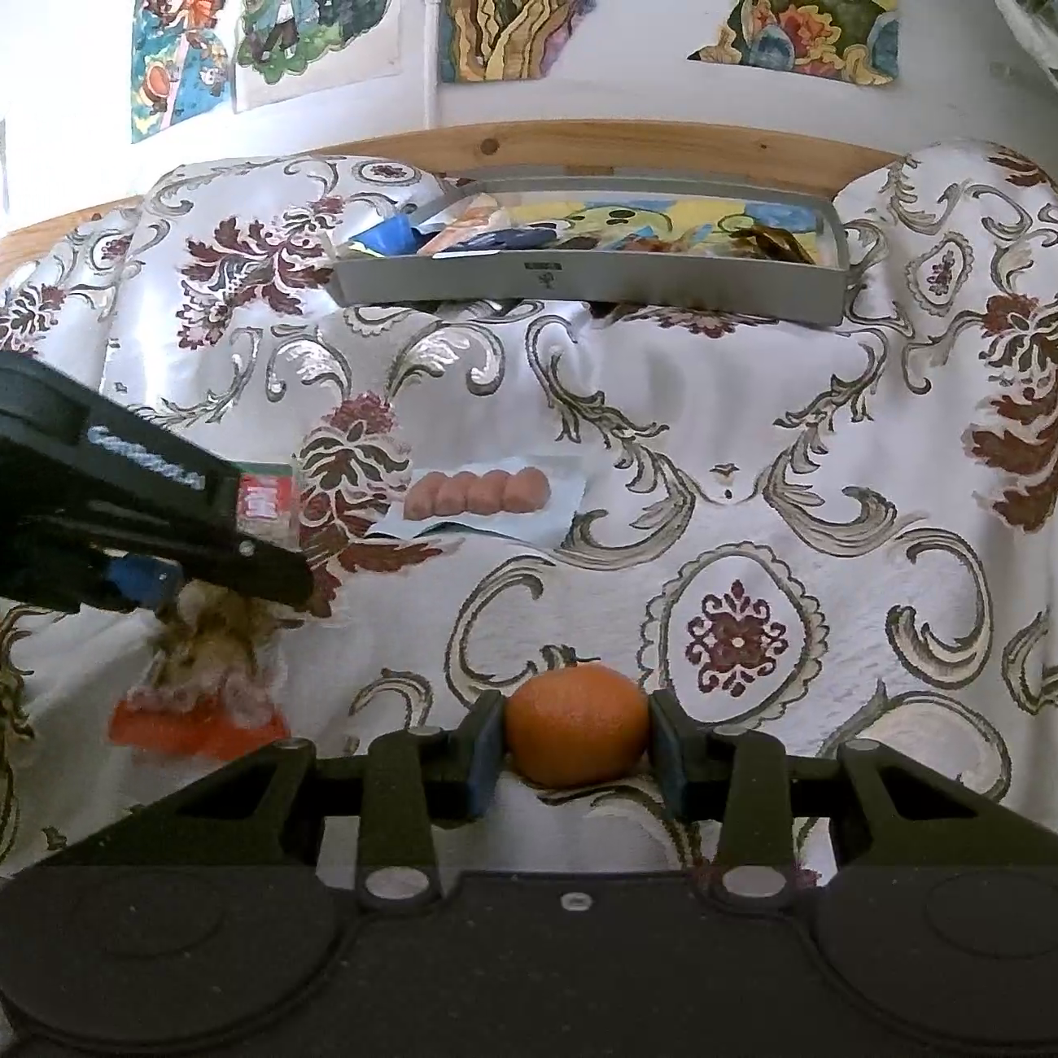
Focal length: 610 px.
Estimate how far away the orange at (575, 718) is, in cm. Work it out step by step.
Actual size ≈ 2.5 cm
Edge pixels: (566, 667), (588, 784)
Size in the image = √((588 − 566)² + (784 − 667)²) = 119 px
Distance from the camera = focal length × actual size / size in the image = 610 × 2.5 / 119 = 12.8 cm
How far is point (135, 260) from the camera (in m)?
0.344
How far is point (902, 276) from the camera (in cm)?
33.8
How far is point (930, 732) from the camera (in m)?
0.145
